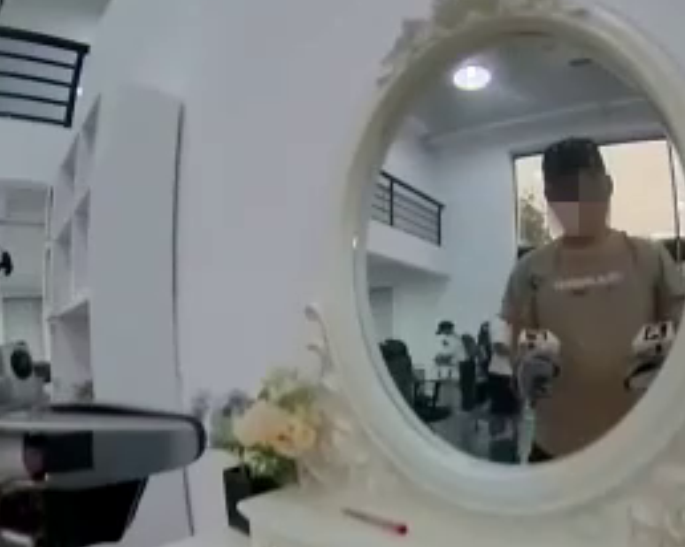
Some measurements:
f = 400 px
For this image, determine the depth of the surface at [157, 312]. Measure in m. 1.202
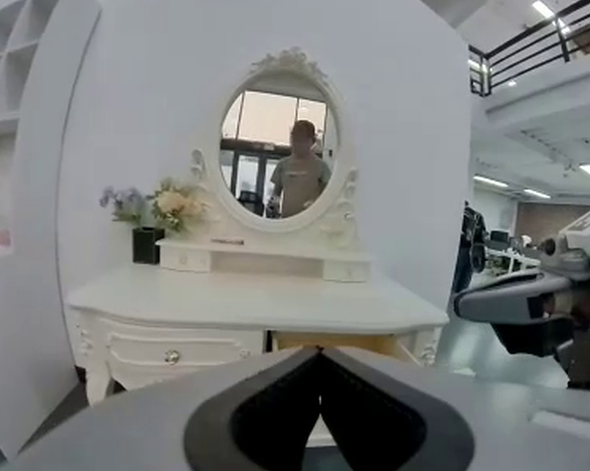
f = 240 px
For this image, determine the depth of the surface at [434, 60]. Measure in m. 0.918
